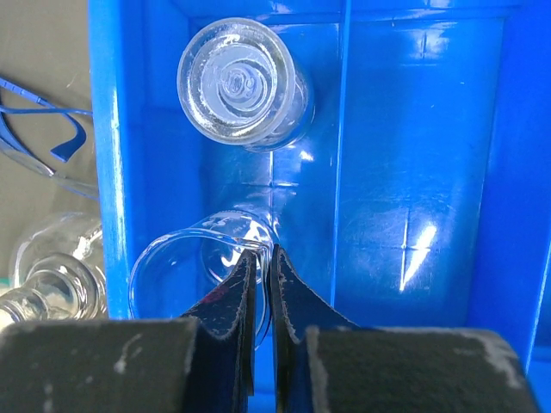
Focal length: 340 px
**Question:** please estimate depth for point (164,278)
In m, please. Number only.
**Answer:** 0.158

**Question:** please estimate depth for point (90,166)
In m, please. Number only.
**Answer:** 0.219

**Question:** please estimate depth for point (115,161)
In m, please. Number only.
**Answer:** 0.127

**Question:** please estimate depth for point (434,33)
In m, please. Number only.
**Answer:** 0.176

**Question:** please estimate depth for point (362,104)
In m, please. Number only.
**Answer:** 0.188

